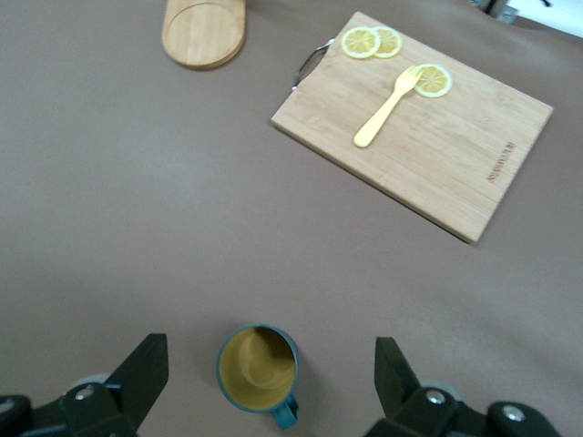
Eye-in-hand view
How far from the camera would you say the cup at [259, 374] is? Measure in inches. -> 16.6 in
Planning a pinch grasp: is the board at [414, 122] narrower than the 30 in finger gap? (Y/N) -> Y
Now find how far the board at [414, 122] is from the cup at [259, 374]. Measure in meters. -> 0.397 m
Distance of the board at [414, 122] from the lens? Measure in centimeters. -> 50.3 cm
